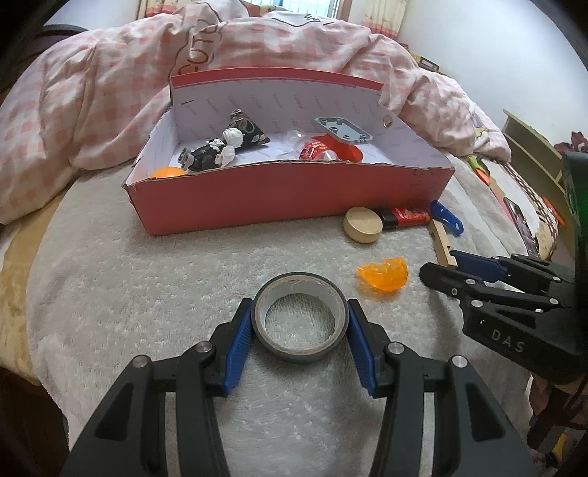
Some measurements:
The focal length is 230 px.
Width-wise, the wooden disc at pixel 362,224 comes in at 2.9 centimeters.
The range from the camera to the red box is 15.5 centimeters.
